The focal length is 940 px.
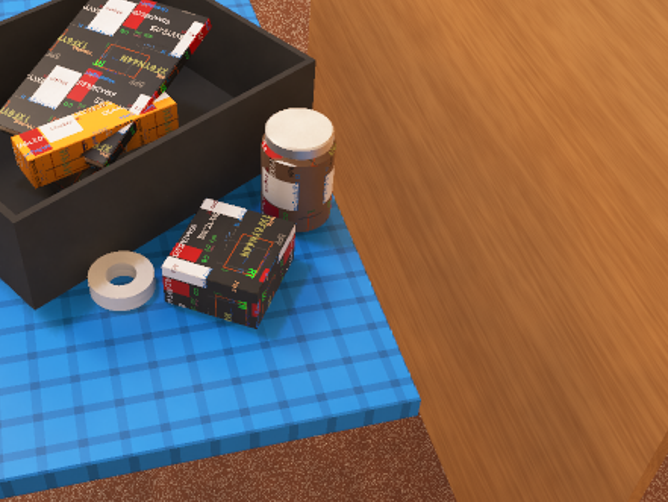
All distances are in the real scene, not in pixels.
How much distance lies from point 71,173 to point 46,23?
0.253 m

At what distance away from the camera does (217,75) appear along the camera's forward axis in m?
1.212

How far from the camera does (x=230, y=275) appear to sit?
36.15 inches

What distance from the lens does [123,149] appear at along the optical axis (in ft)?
3.245

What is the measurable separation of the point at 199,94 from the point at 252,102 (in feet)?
0.675

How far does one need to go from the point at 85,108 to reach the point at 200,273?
0.786ft

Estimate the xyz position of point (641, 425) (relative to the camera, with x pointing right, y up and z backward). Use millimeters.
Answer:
(363, -206, -1115)

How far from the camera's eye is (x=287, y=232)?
966 millimetres

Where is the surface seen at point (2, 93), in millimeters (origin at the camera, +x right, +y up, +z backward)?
(-403, 191, -1135)

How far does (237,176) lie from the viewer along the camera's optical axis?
1.079 meters

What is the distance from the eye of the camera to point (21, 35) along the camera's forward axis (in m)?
1.114

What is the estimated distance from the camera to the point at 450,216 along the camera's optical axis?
1.600 metres

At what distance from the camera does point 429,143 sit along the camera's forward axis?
5.398ft

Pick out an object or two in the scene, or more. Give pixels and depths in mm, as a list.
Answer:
- box (85, 131): 973 mm
- jar (297, 167): 972 mm
- book (106, 67): 1036 mm

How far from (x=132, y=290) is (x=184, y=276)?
6.1 cm
